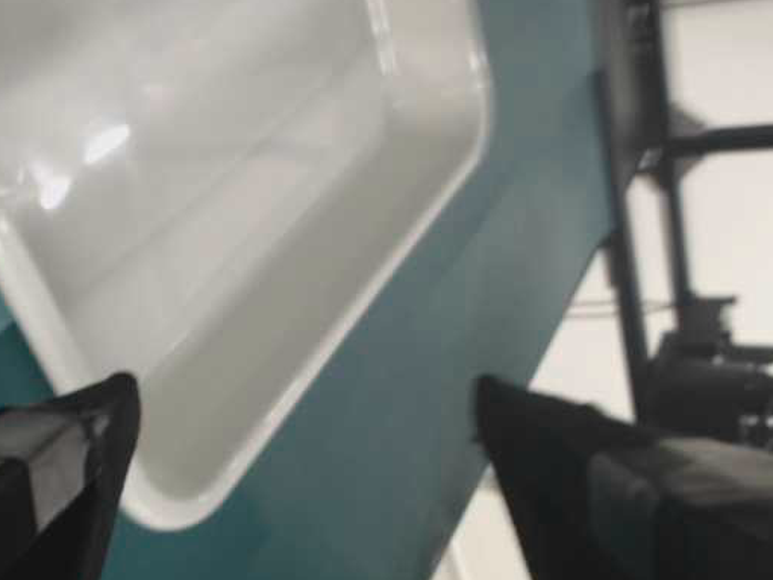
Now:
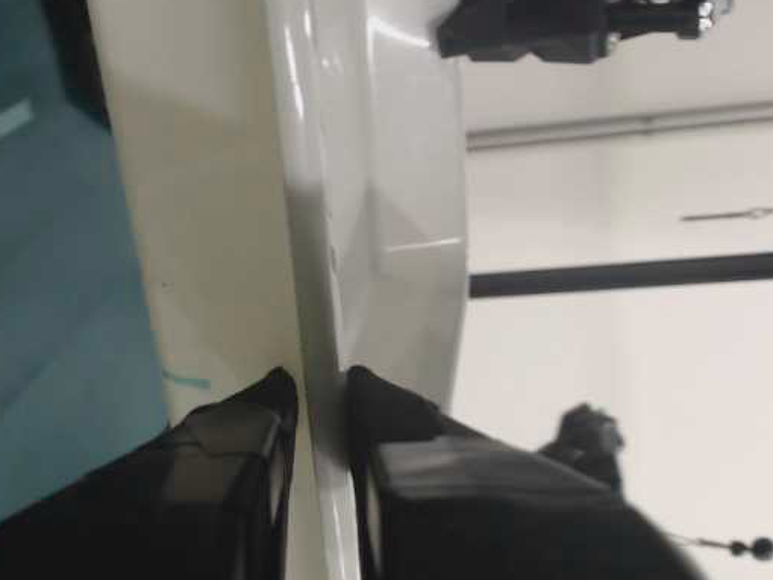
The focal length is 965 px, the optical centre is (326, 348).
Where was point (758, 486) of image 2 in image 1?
out of view
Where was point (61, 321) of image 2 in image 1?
[519, 142]
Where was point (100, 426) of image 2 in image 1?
[540, 259]
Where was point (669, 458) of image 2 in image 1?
out of view
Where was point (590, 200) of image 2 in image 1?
out of view
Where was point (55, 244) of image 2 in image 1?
[519, 56]
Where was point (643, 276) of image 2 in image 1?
out of view
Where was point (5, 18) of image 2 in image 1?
out of view
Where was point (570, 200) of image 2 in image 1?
out of view
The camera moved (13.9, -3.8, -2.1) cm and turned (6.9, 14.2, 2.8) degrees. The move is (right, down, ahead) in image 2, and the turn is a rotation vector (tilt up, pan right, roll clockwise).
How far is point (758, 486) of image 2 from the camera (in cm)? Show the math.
In image 1: out of view, so can't triangulate
Estimated depth ≈ 153.0 cm
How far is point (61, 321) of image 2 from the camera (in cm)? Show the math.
In image 1: (519, 142)
Lens distortion: small
Corrected for the turn = (519, 142) rotated by (-6.9, -14.2, -2.8) degrees = (269, 261)
Shift in x = 269 - 61 = 208 px
Pixels from centre = 269 - 326 = -57 px
Depth = (focal length × move right - pixels from centre × move ahead) / shift = (965 × 13.9 - (-57) × (-2.1)) / 208 = (13413.5 - 119.7) / 208 = 13293.8 / 208 = 63.9 cm
